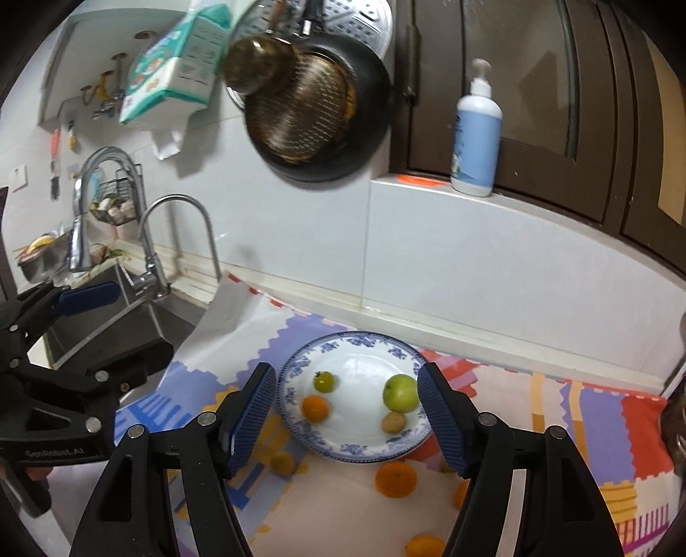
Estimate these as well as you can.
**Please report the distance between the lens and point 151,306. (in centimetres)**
49.6 centimetres

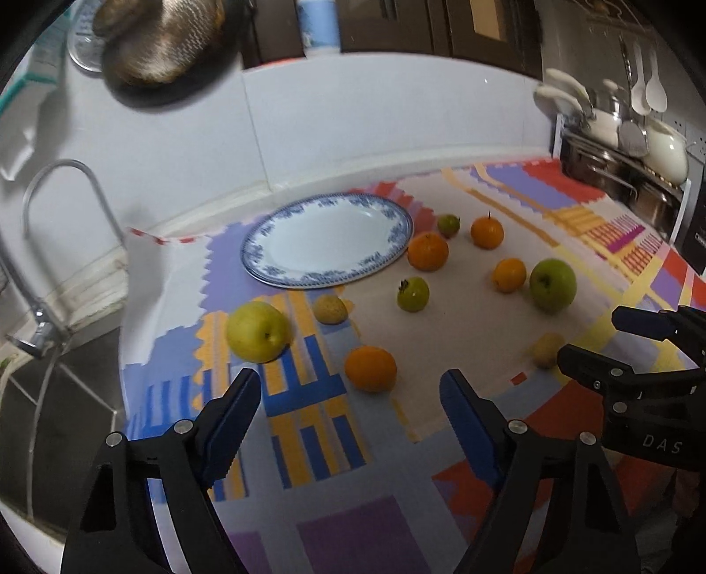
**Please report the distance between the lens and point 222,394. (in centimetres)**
19.0 centimetres

